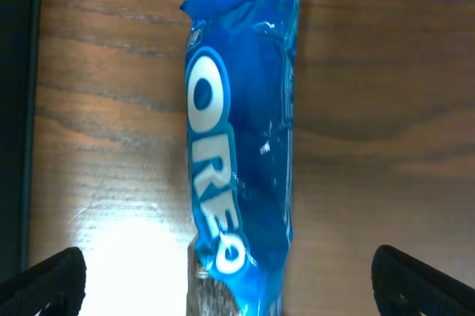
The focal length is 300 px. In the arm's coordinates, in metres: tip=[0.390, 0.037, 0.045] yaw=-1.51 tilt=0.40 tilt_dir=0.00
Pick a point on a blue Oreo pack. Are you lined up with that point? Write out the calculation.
Blue Oreo pack: pixel (242, 37)
Going straight down, the gripper lands at: (223, 254)
Error right in the picture ≈ 0.006 m
Error up in the picture ≈ 0.079 m
Picture right, in the arm's axes = (cos(yaw), sin(yaw)) = (cos(-1.51), sin(-1.51)) = (0.061, -0.998)
Picture up, in the arm's axes = (-sin(yaw), cos(yaw)) = (0.998, 0.061)
Move = error right × picture right + error up × picture up = 0.006 × (0.061, -0.998) + 0.079 × (0.998, 0.061) = (0.079, -0.001) m
New position = tip + move = (0.390, 0.037) + (0.079, -0.001) = (0.469, 0.036) m
Length of the move = √(0.079² + (-0.001)²) = 0.079 m
Lined up (within 0.02 m)? 0.079 ≥ 0.02, so no
